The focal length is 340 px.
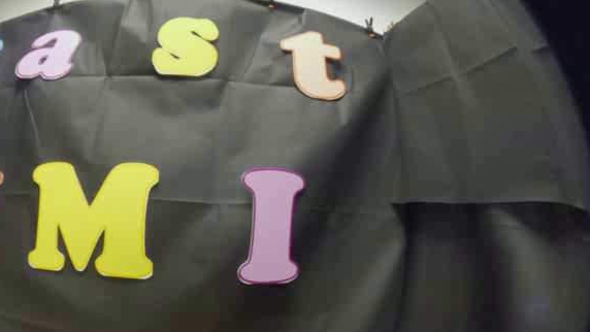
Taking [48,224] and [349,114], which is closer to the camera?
[48,224]

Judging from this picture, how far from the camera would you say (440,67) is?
3.130 feet

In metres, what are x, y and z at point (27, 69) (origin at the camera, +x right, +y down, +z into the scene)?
(-0.762, -0.414, 0.717)

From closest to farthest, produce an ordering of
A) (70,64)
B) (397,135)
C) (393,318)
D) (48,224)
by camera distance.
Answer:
(48,224) → (70,64) → (393,318) → (397,135)

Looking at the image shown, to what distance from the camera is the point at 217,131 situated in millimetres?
856

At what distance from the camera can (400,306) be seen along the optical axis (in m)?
0.940

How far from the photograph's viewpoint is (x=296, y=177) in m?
0.883

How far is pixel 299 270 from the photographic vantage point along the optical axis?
834 mm

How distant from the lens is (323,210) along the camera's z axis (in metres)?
0.896

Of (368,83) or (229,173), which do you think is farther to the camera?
(368,83)

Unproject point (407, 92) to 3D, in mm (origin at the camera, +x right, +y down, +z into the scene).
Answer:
(402, -307, 1069)

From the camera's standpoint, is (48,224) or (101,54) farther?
(101,54)

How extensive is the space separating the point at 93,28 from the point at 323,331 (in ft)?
4.209

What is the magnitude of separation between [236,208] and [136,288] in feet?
1.128

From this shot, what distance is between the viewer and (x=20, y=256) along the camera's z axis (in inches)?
23.36

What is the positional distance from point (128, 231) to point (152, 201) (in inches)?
4.12

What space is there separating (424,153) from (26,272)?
121.5 cm

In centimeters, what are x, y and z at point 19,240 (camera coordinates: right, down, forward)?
(-71.7, 18.3, 60.4)

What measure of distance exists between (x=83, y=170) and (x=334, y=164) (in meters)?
0.687

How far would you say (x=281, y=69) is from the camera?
974 mm

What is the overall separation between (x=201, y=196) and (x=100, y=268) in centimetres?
33.2

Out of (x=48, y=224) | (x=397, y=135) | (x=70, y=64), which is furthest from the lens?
(x=397, y=135)

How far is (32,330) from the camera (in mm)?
537
